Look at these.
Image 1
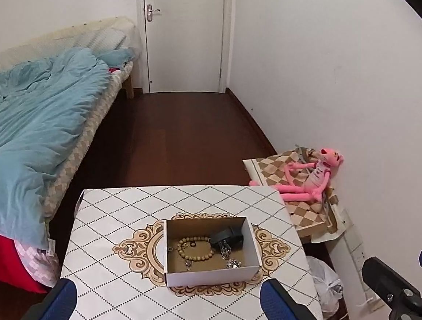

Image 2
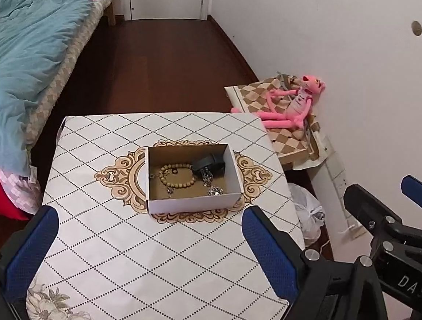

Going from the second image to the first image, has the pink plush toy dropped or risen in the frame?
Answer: dropped
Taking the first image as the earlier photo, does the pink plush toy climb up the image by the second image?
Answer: yes
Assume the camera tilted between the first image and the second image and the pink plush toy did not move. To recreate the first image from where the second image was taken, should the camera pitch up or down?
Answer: up
